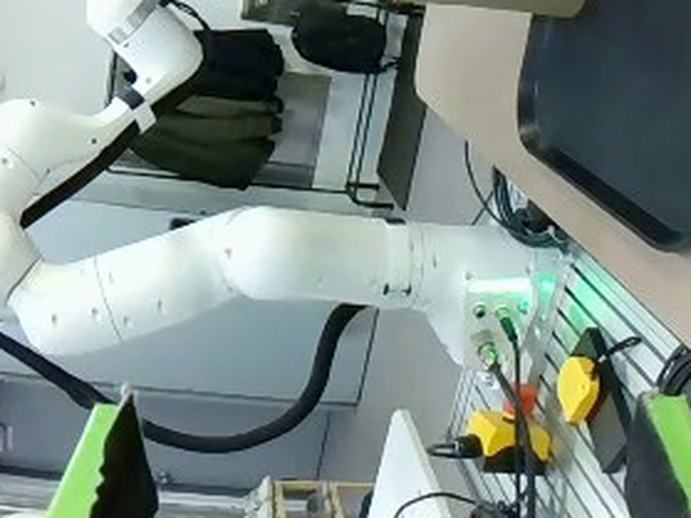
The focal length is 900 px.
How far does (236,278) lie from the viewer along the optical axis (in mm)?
989

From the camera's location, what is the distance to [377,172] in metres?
4.464

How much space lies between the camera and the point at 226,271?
0.991m

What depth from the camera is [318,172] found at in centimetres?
444.4

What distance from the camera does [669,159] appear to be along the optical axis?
580 mm

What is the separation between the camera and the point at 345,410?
471.5cm

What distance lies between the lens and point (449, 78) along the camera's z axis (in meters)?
1.062
